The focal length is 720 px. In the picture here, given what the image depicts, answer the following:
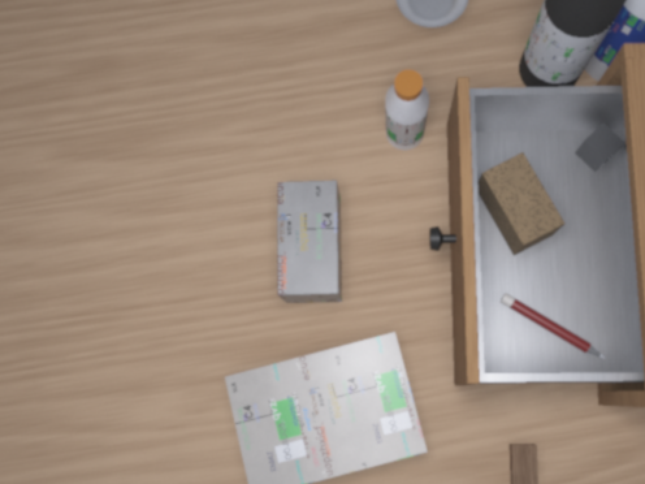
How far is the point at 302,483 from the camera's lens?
777 millimetres

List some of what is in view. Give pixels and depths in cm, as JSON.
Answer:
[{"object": "bottle", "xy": [406, 111], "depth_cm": 77.8}, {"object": "box", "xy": [310, 242], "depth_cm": 79.5}, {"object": "block", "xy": [598, 147], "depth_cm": 80.1}]

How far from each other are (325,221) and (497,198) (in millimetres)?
191

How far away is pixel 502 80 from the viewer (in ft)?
2.928

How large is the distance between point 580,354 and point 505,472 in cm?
15.9

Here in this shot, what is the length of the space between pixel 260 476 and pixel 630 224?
0.512m

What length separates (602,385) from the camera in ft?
2.588

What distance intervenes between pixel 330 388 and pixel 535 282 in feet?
0.869

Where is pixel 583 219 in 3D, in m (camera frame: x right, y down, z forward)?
(0.307, -0.027, 0.828)

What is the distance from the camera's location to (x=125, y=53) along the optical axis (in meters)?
0.943

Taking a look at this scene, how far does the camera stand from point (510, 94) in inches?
29.76

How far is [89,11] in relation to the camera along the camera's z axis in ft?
3.153

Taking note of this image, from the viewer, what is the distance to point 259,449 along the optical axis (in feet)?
2.589

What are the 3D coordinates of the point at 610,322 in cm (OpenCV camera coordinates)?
(33.0, 9.2, 80.0)

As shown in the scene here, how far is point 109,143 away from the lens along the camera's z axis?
919mm

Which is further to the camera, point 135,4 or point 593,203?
point 135,4
